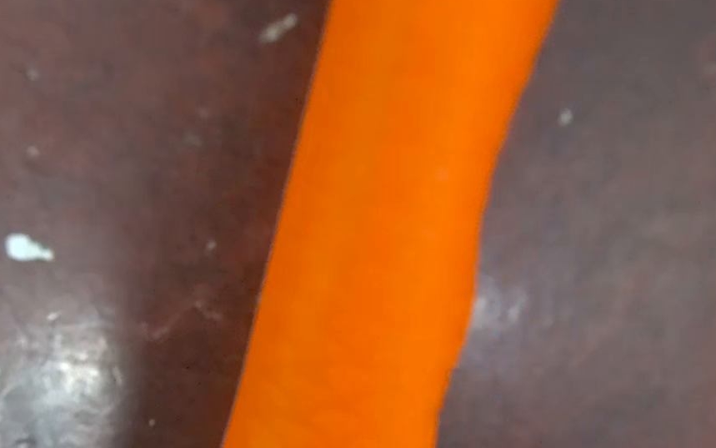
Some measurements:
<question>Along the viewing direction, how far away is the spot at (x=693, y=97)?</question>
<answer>69mm</answer>
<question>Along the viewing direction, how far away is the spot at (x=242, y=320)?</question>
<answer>69mm</answer>
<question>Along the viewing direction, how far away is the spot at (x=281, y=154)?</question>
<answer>63mm</answer>
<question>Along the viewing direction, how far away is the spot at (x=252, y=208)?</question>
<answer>65mm</answer>
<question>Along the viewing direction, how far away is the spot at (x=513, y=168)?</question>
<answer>68mm</answer>
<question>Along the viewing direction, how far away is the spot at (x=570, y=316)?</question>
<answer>76mm</answer>
